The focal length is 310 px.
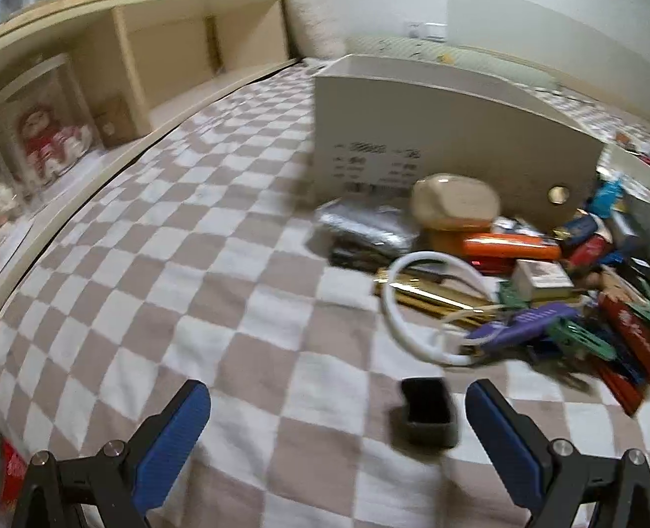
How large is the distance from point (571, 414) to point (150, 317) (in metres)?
0.266

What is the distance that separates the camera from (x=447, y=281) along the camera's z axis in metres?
0.199

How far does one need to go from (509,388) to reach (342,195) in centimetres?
20.3

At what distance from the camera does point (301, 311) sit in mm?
179

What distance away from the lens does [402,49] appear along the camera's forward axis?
0.938 m

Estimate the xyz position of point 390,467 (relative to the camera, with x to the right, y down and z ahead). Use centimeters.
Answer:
(2.8, 8.7, 10.9)

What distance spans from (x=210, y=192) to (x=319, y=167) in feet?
0.380

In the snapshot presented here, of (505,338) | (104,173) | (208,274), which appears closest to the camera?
(505,338)

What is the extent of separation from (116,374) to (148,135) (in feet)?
1.397

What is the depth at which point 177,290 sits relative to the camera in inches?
7.62

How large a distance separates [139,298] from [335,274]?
0.141m

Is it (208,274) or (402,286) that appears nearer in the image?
(402,286)

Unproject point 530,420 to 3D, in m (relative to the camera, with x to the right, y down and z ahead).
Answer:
(0.063, 0.046, 0.069)

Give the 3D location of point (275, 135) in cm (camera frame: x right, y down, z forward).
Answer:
(-7.2, -18.6, 41.2)

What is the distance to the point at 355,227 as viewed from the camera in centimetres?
20.7

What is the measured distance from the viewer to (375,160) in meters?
0.239

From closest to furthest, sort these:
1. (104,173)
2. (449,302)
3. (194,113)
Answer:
(449,302), (104,173), (194,113)

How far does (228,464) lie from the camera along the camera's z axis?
11.2 centimetres

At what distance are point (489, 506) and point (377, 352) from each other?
99 millimetres

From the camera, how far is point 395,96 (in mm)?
199

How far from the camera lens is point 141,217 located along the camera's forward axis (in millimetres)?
268

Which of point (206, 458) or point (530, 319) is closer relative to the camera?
point (206, 458)

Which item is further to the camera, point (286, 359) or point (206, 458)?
point (286, 359)
